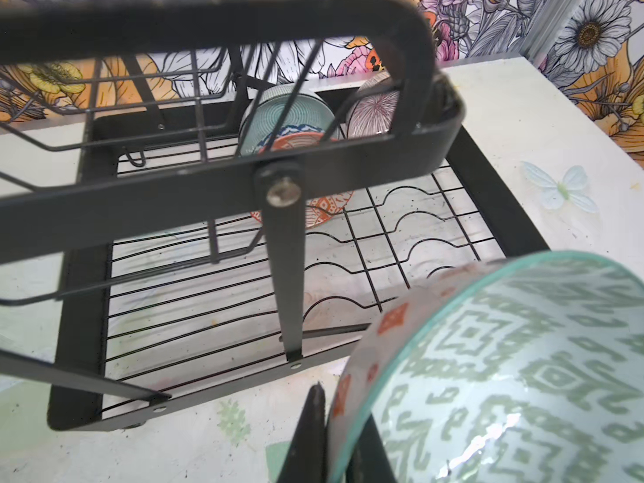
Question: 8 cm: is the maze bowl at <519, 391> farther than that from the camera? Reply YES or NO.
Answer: YES

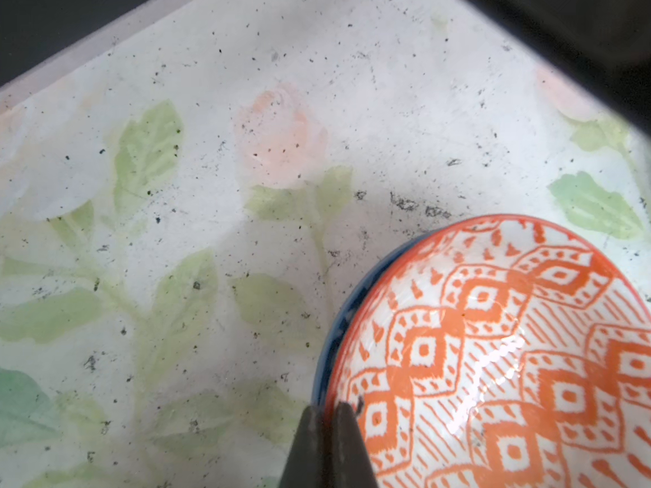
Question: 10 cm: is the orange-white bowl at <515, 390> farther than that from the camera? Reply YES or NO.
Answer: YES

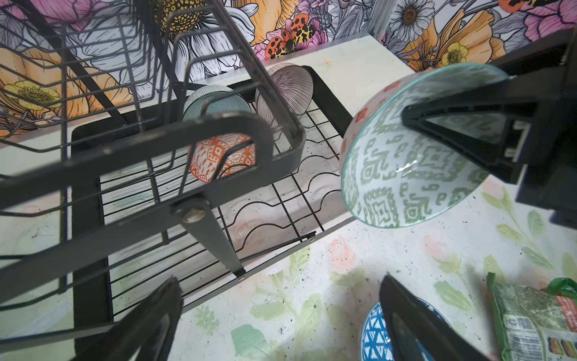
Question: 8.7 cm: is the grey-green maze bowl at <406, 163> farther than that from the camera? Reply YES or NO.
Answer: YES

